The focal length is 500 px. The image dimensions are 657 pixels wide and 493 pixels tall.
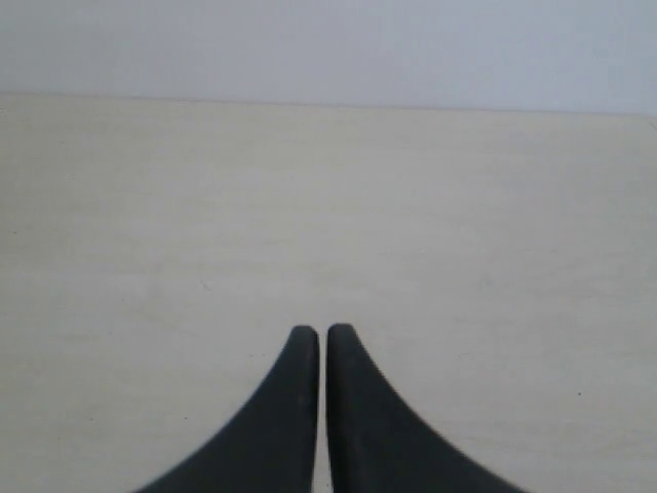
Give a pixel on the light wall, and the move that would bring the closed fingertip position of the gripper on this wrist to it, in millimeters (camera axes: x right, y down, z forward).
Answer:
(330, 46), offset (4, -252, 503)

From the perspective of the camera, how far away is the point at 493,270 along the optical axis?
16.19 inches

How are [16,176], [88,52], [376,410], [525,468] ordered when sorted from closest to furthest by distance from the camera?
[376,410] → [525,468] → [16,176] → [88,52]

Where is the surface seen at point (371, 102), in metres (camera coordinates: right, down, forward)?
(0.058, -0.163, 0.667)

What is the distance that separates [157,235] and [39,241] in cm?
9.5

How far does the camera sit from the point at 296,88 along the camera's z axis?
660 mm

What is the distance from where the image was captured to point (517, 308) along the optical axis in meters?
0.377

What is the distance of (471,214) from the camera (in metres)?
0.477

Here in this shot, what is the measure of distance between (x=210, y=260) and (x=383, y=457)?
361 millimetres

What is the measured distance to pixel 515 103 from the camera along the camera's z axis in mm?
660

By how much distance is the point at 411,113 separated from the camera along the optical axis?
661 mm

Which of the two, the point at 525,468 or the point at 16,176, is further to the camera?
the point at 16,176

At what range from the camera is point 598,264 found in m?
0.422

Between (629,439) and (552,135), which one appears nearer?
(629,439)

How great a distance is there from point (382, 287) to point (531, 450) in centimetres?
15.0

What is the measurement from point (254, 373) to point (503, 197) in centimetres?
30.8

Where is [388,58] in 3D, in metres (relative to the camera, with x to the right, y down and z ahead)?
(0.076, -0.208, 0.629)

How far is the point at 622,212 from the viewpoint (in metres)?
0.485
